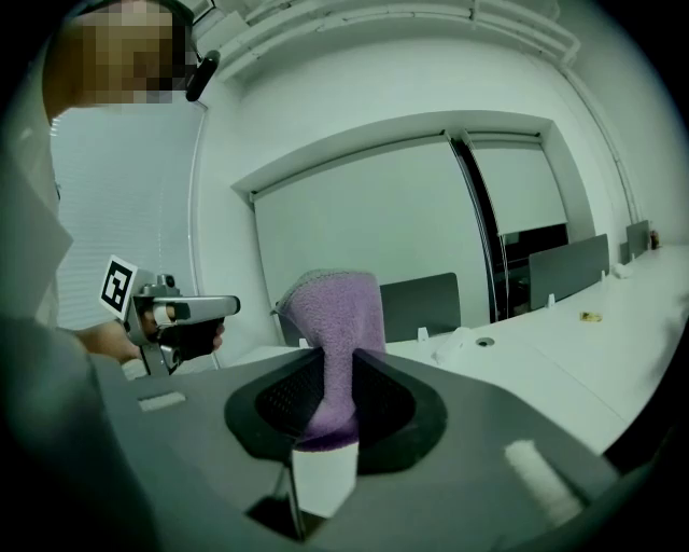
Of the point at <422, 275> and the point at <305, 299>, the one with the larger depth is the point at <422, 275>.
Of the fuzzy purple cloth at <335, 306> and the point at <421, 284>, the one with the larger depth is the point at <421, 284>.
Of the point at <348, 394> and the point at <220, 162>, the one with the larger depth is the point at <220, 162>.
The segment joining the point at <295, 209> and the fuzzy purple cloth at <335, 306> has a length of 94.2 centimetres.
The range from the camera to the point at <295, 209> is 91.3 centimetres.
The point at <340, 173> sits 83.2 centimetres from the camera.
